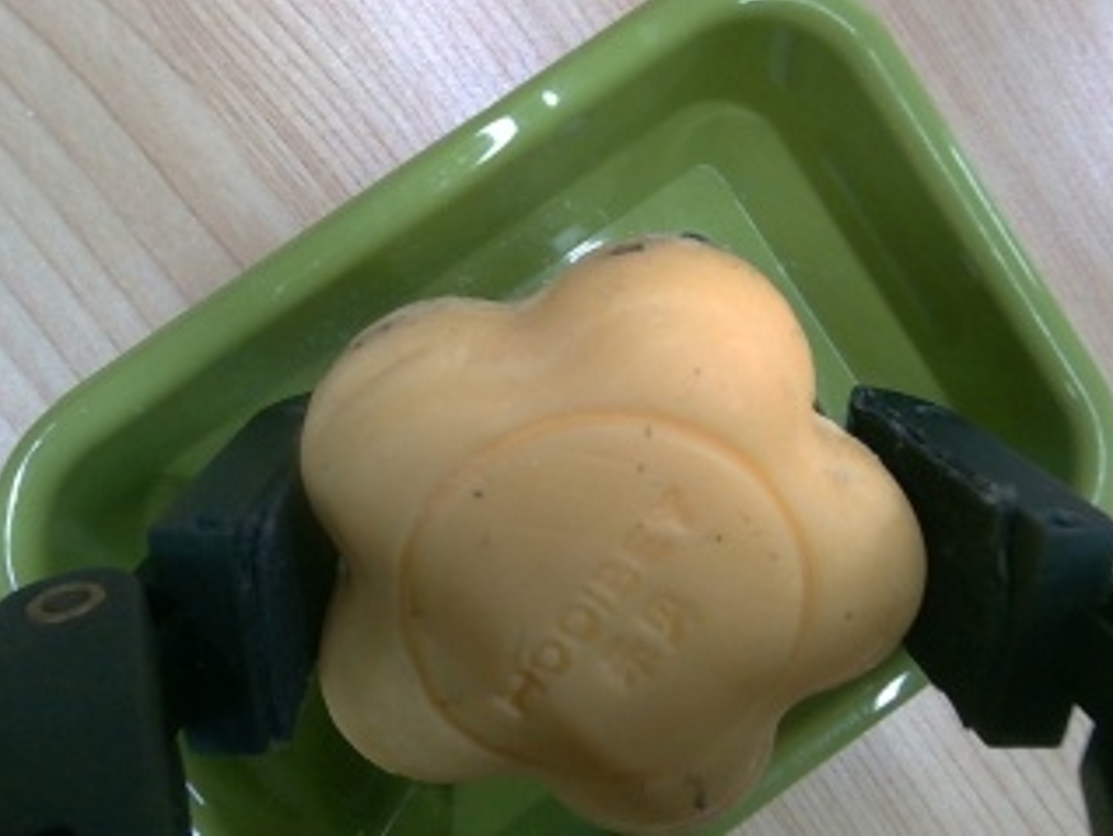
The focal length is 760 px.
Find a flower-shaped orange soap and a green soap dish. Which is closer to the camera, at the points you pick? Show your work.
Flower-shaped orange soap: at (610, 536), depth ≈ 6.0 cm
Green soap dish: at (936, 208), depth ≈ 9.5 cm
Comparison: 6.0 < 9.5
Closer to the camera: flower-shaped orange soap
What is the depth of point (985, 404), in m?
0.107
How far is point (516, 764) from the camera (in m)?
0.070
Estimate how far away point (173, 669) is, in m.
0.065
